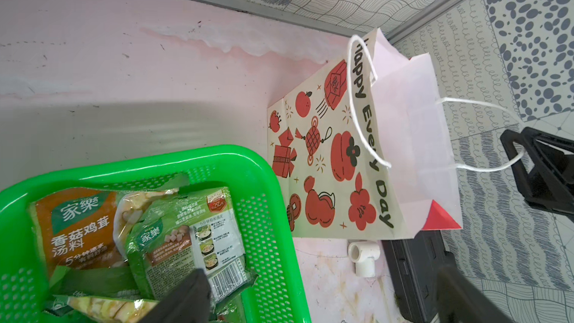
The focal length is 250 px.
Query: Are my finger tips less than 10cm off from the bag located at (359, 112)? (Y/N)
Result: N
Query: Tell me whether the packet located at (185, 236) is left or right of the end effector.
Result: The answer is left.
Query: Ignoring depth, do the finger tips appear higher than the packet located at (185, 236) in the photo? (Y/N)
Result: N.
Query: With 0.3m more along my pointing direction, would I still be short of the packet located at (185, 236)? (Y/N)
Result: N
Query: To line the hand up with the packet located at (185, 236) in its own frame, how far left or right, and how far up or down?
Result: Move 16.8cm left and 15.4cm down.
